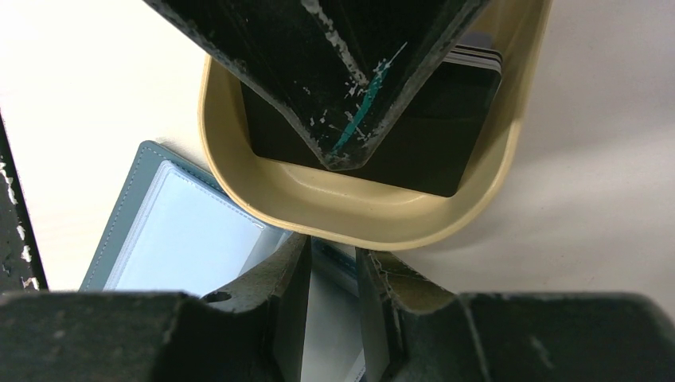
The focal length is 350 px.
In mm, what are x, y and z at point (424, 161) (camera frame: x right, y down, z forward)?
(32, -11, 124)

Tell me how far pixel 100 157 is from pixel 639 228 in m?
0.24

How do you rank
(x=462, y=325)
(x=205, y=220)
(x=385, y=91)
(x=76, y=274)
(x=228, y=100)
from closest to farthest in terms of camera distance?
(x=462, y=325) < (x=385, y=91) < (x=228, y=100) < (x=205, y=220) < (x=76, y=274)

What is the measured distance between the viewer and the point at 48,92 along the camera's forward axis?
0.18m

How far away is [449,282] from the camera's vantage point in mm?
148

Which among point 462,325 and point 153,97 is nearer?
point 462,325

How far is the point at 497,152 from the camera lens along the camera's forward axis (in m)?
0.10

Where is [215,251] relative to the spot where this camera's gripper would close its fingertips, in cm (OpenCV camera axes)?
(-5.4, 1.1, 0.9)

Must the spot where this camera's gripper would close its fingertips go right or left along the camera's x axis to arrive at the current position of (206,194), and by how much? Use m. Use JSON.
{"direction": "left", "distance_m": 0.056}

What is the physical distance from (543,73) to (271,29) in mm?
116

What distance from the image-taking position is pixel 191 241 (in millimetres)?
161

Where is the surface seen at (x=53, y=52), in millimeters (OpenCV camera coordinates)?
(-146, -72, 176)

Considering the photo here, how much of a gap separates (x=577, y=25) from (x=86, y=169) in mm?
234

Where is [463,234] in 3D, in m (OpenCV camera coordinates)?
(0.054, 0.018, 0.145)

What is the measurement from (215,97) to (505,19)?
0.11 m

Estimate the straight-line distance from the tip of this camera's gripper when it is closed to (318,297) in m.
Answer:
0.03

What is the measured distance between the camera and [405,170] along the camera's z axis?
0.13 meters

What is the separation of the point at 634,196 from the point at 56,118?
0.27 metres

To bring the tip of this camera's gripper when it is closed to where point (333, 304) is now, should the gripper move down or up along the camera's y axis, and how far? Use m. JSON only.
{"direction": "down", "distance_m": 0.032}

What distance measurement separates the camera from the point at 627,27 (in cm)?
12.8

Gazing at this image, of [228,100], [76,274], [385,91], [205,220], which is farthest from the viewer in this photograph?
[76,274]

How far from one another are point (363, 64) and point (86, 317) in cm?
6.3

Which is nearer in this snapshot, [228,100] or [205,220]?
[228,100]

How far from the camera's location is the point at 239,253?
6.13 inches

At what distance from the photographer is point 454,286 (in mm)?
148

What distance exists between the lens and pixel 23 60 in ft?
0.59

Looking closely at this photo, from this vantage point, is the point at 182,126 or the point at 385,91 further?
the point at 182,126
